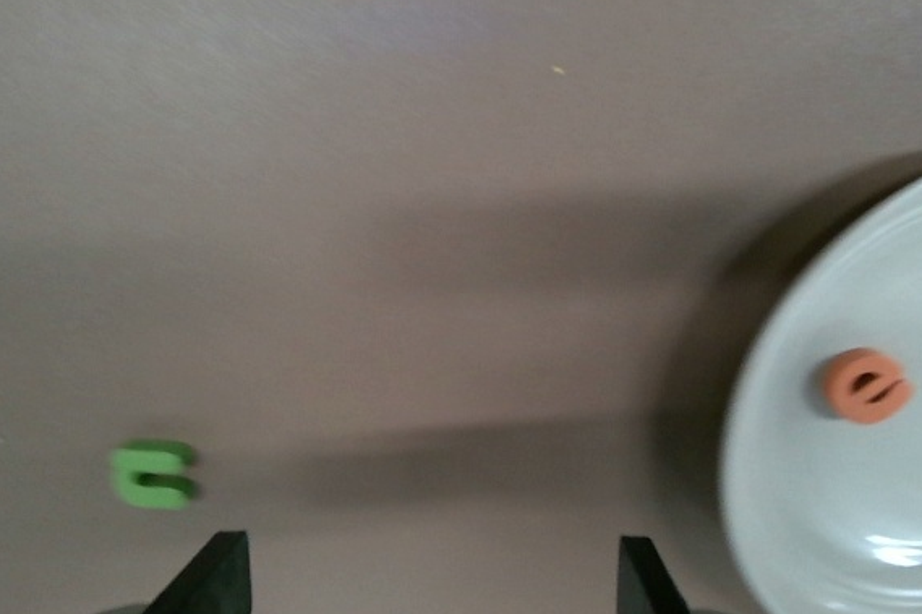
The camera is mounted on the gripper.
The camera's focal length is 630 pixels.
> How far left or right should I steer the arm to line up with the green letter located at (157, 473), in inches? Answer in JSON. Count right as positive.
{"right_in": -4.2}
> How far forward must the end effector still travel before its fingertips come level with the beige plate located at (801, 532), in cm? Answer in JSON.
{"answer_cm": 6.4}
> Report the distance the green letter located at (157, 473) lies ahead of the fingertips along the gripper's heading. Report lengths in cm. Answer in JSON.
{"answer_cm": 6.8}
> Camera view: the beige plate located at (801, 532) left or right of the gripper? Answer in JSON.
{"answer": "right"}
